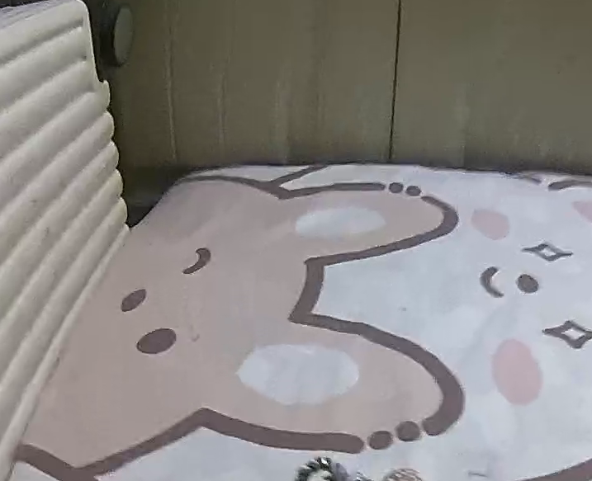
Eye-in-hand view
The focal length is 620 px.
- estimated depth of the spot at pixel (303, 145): 57.1 cm
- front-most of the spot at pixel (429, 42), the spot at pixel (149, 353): The spot at pixel (149, 353)
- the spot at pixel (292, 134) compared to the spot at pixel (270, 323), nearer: The spot at pixel (270, 323)
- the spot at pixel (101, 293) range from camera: 41.2 cm
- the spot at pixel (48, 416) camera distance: 31.5 cm
